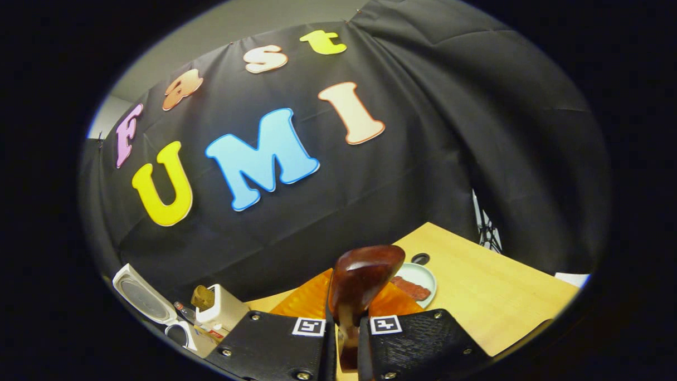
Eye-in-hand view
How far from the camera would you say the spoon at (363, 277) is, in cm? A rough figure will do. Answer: 6
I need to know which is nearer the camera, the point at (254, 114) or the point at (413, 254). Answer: point at (413, 254)
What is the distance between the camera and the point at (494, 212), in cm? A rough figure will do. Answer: 54
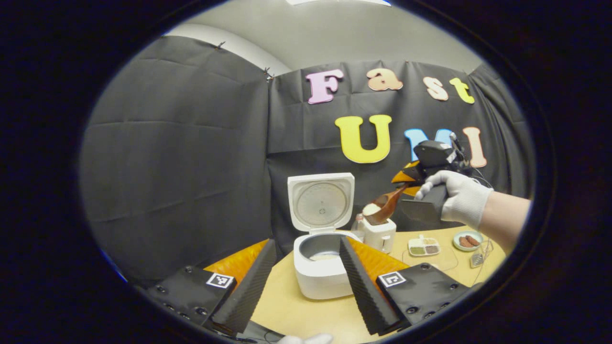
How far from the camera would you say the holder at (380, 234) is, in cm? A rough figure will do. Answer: 54
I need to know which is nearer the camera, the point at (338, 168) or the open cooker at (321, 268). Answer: open cooker at (321, 268)
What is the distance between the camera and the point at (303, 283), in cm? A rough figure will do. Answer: 32
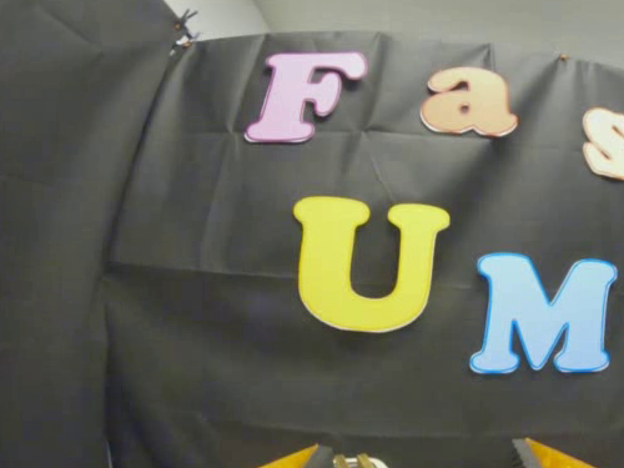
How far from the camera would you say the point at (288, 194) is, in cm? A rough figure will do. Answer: 98
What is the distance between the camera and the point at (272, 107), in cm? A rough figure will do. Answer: 108
